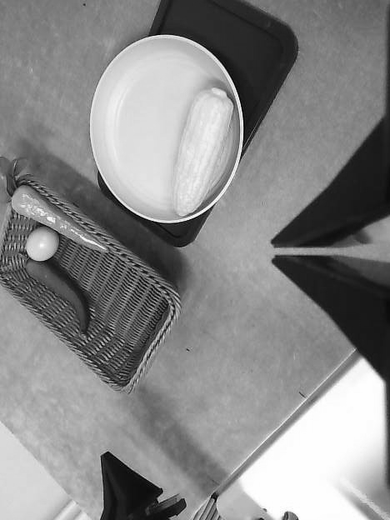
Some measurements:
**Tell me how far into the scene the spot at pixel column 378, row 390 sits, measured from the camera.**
412 millimetres

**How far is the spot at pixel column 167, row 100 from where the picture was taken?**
431 millimetres

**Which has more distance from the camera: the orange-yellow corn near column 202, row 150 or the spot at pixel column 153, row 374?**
the spot at pixel column 153, row 374

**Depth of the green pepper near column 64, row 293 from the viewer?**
555 millimetres

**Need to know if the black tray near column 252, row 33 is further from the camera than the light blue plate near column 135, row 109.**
no

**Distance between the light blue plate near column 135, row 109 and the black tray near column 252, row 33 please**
158 millimetres

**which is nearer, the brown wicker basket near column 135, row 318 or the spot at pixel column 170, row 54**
the spot at pixel column 170, row 54

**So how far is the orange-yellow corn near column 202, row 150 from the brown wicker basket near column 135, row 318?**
267 millimetres

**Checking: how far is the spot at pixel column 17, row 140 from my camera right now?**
571 millimetres

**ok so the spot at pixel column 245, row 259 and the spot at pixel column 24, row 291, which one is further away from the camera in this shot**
the spot at pixel column 24, row 291

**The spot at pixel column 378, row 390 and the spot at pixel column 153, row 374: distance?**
306 millimetres

